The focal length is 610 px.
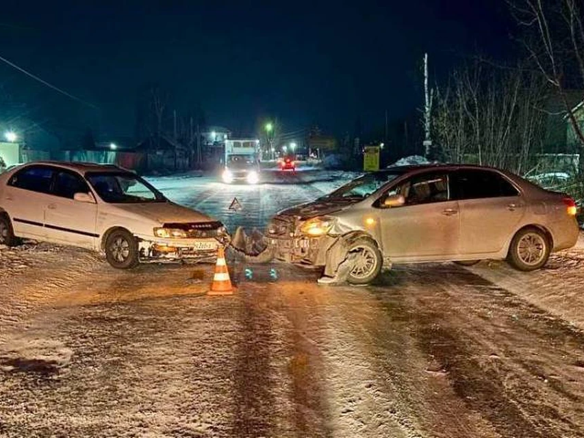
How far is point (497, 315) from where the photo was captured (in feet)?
23.0

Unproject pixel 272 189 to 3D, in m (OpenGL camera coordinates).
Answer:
(-1.02, 1.54, -32.43)

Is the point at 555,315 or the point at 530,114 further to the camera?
the point at 530,114

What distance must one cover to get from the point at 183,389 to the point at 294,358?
1.13 m

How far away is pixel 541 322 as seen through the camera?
22.1 feet

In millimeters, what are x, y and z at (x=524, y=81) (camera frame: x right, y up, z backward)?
(8125, 4831, -21542)

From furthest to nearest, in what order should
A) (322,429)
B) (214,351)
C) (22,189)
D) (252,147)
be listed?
1. (252,147)
2. (22,189)
3. (214,351)
4. (322,429)

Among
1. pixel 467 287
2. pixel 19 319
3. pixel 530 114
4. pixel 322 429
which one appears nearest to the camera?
pixel 322 429

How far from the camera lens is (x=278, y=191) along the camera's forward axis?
30431 millimetres

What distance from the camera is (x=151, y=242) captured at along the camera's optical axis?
365 inches

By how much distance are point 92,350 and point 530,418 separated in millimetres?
3776

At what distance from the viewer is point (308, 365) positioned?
530 cm

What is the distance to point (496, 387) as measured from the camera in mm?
4871

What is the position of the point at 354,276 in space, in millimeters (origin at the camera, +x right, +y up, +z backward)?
(861, -800, -8468)

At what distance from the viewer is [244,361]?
17.8 ft

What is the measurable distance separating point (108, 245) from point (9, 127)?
110ft

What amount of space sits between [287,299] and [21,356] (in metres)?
3.24

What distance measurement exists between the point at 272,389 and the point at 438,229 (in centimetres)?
471

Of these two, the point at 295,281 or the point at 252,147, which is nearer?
the point at 295,281

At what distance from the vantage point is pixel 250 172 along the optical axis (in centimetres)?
4137

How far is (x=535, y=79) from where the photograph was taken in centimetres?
2086

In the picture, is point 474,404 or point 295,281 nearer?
point 474,404

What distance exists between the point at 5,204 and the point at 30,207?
0.67m
